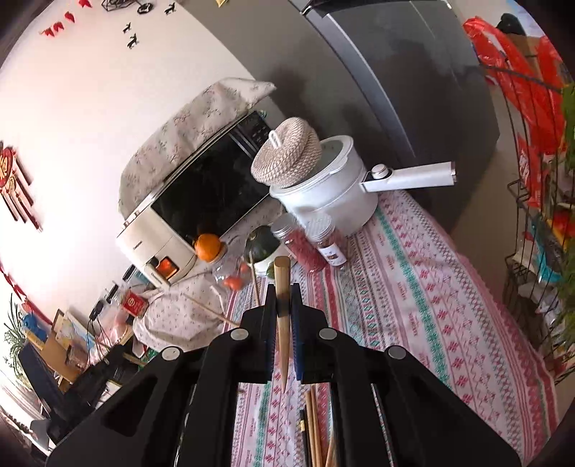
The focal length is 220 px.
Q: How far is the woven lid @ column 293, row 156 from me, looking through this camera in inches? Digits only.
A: 16.0
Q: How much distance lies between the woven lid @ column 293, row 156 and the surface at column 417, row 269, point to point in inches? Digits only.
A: 12.3
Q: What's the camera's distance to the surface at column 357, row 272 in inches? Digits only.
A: 17.0
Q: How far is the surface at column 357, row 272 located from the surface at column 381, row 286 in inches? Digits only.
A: 2.6
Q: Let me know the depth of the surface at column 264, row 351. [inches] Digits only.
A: 2.9
